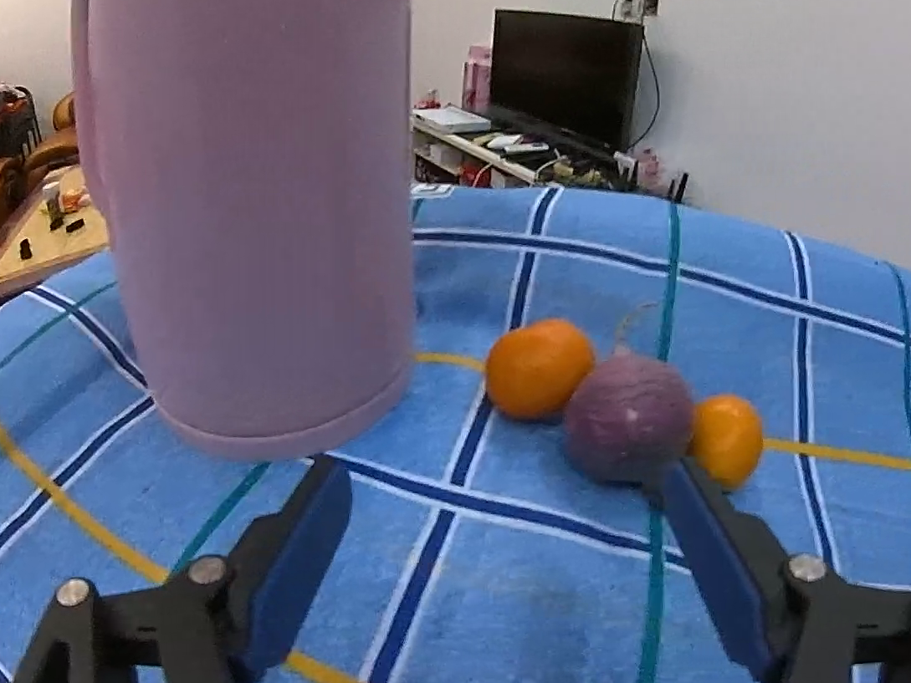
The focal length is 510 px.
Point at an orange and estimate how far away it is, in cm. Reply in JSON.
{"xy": [537, 365], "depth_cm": 20.1}
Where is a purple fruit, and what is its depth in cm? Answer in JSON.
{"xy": [630, 415], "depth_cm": 17.1}
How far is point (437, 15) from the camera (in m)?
2.478
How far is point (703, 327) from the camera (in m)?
0.248
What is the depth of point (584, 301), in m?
0.261
